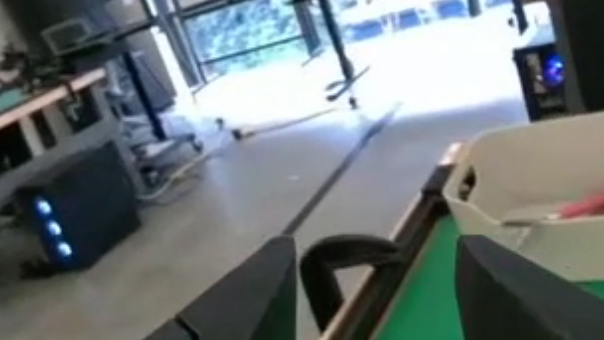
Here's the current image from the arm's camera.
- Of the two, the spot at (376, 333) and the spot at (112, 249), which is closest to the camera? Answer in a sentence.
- The closer one is the spot at (376, 333).
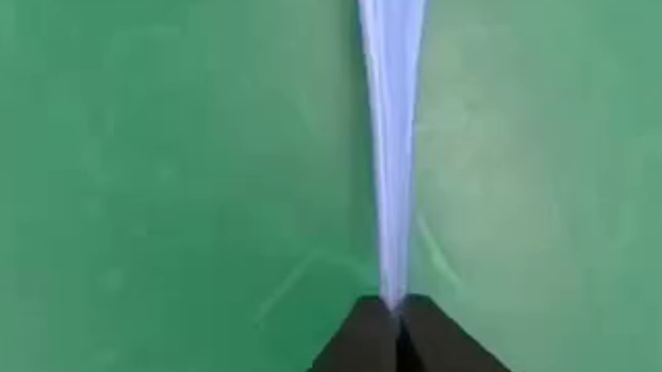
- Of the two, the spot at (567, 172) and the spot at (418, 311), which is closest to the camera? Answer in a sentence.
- The closer one is the spot at (418, 311).
